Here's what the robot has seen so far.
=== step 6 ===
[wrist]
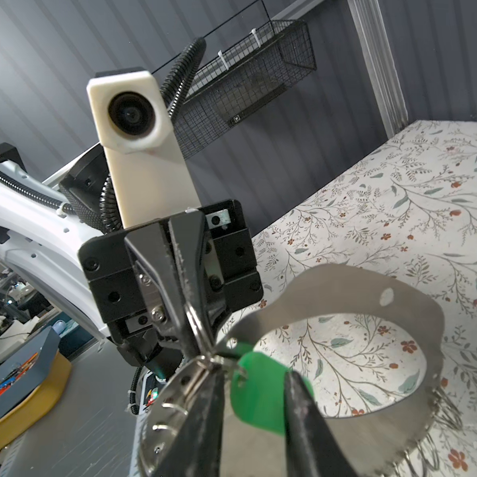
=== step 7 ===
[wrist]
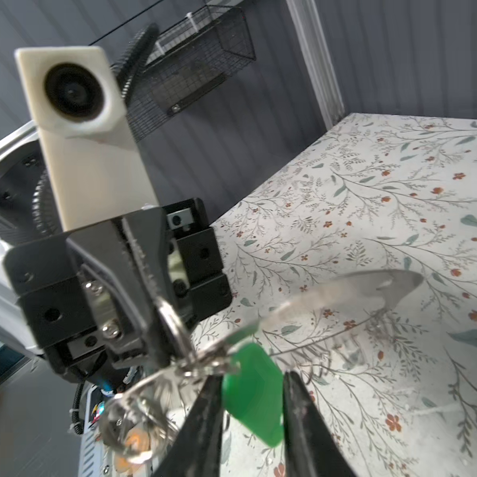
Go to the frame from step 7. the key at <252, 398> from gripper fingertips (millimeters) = 5
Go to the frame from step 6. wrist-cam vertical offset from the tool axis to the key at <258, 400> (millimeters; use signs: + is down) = +3
